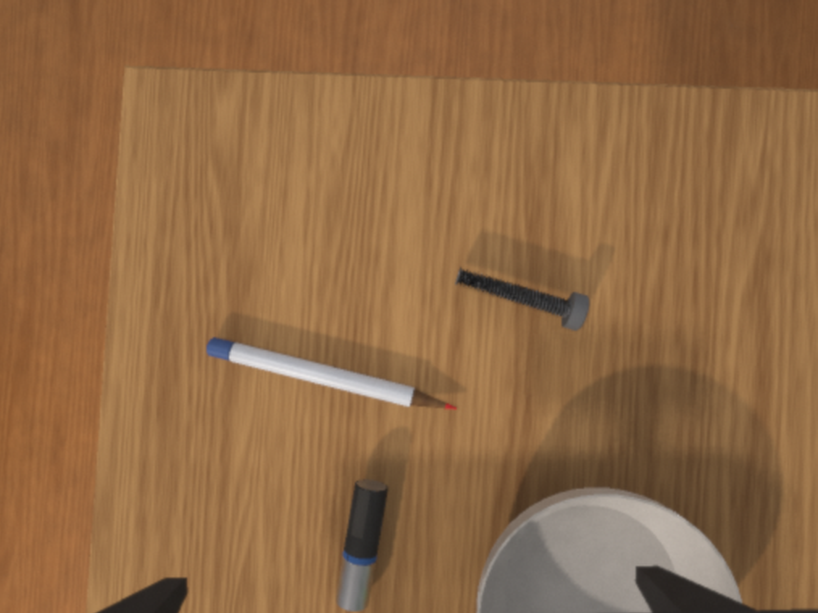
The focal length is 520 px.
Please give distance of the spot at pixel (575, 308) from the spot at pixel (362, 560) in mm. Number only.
133
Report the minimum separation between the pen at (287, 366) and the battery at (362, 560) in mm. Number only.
35
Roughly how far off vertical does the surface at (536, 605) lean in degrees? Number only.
90
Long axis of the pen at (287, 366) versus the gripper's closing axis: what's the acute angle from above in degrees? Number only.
15
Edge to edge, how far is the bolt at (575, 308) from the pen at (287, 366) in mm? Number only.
47
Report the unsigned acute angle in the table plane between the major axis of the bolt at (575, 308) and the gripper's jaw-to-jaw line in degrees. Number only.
19
